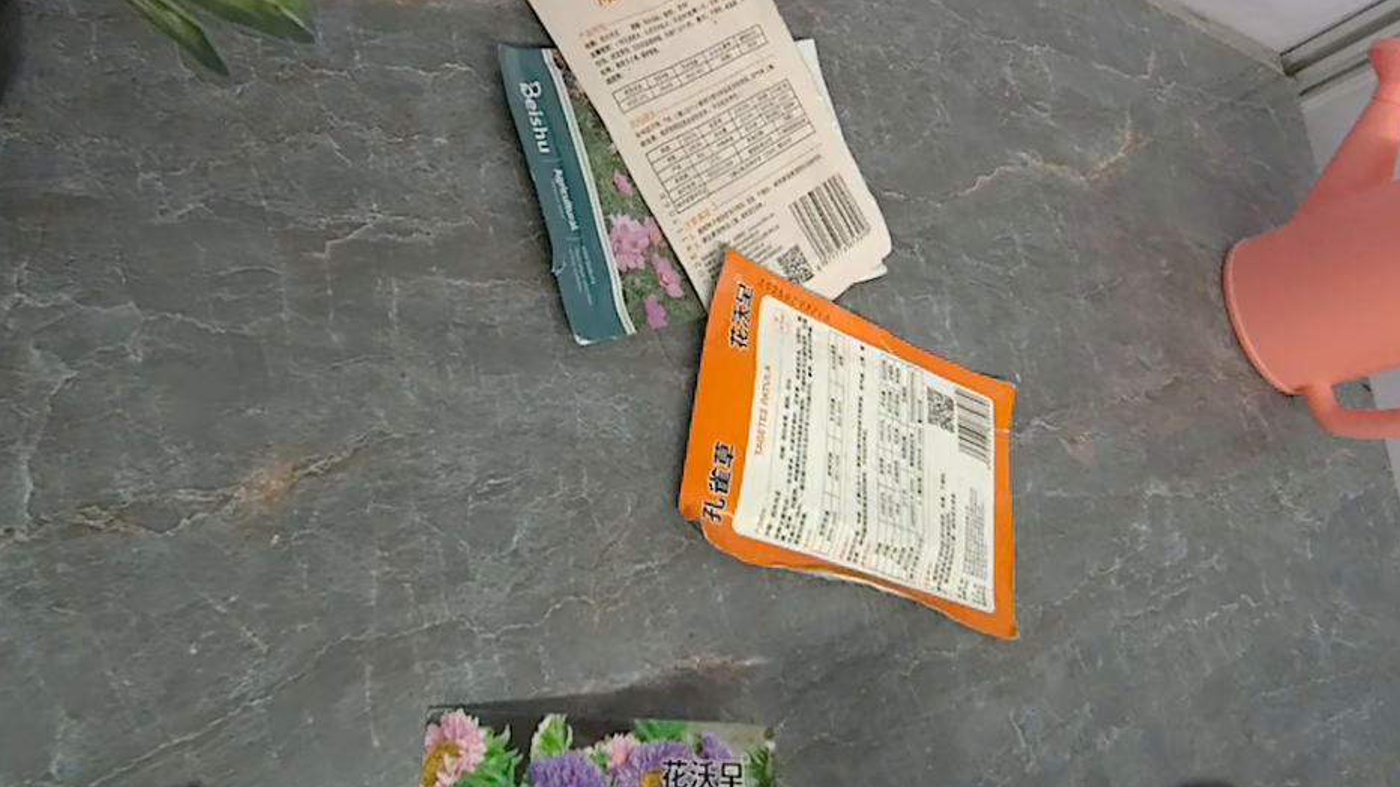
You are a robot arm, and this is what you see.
the orange packet width estimate = 10.5 centimeters
